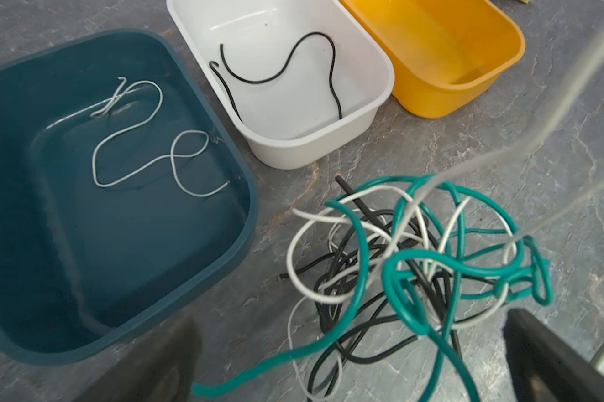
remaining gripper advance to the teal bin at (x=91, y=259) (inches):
5.1
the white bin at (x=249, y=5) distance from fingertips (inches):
15.8
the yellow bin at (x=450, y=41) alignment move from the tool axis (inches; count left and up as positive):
-6.0, 1.1
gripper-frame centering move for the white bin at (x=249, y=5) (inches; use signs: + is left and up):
4.6, 2.8
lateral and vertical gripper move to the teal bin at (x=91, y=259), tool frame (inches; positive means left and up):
8.0, -3.7
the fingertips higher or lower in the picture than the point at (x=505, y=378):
higher
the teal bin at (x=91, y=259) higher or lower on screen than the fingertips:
higher
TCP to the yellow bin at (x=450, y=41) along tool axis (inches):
15.4
